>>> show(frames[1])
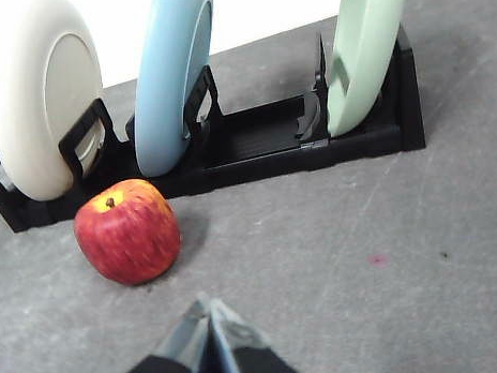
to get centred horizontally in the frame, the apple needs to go right.
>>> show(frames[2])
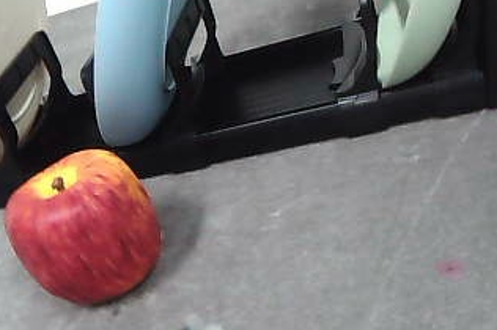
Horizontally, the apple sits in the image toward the left.
